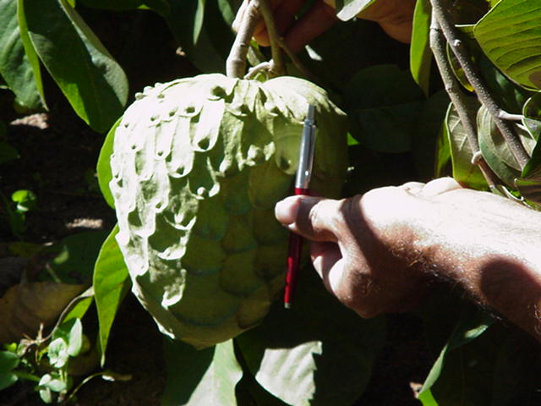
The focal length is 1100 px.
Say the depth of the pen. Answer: The depth is 68.6cm.
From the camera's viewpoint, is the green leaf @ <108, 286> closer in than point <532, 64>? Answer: No.
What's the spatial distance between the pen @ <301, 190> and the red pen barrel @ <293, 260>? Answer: approx 4.7cm
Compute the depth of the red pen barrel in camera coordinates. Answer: About 70.3cm from the camera.
